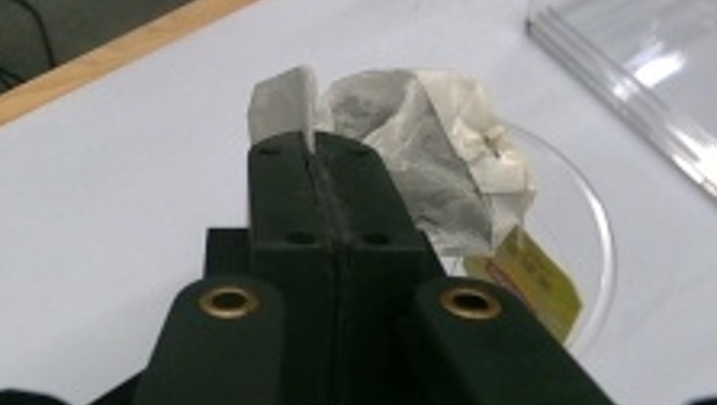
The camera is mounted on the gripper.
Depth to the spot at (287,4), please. approx. 32.8 cm
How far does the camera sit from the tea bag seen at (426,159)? approx. 12.6 cm
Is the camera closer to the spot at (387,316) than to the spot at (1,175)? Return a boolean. true
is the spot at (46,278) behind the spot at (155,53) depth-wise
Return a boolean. false
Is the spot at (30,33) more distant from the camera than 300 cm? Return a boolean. false
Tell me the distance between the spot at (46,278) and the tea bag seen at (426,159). approx. 19.4 cm
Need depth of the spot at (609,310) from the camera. approx. 23.7 cm
